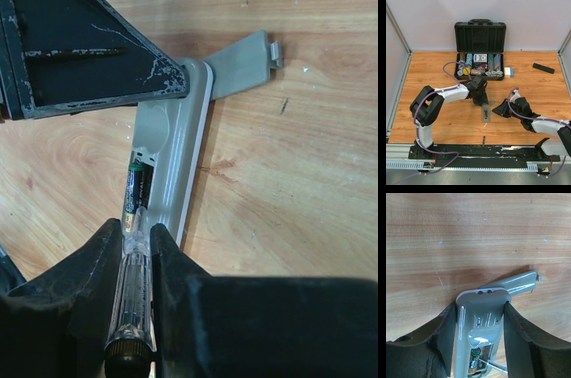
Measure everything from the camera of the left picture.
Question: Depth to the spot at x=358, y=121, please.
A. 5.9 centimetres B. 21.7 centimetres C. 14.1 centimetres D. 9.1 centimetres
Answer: C

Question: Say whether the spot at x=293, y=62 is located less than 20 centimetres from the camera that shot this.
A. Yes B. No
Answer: A

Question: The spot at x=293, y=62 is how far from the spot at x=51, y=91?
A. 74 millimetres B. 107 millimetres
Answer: B

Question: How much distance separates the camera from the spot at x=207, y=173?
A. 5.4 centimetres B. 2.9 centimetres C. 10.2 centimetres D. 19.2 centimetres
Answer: D

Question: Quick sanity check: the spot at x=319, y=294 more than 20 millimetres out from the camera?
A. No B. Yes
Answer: B

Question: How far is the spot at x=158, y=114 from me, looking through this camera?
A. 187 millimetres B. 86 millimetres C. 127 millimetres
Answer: A

